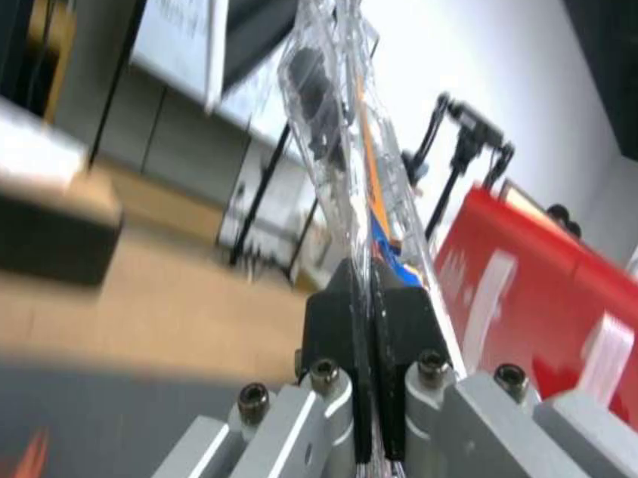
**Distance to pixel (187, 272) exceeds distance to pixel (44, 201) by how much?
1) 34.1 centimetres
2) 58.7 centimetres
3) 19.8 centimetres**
3) 19.8 centimetres

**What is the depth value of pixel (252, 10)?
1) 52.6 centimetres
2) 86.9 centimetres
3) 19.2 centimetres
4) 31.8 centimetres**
2) 86.9 centimetres

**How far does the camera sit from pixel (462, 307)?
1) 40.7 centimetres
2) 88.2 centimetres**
1) 40.7 centimetres

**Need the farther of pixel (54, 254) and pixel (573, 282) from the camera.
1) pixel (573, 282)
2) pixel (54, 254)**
2) pixel (54, 254)

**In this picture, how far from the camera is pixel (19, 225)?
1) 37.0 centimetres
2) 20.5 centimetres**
1) 37.0 centimetres

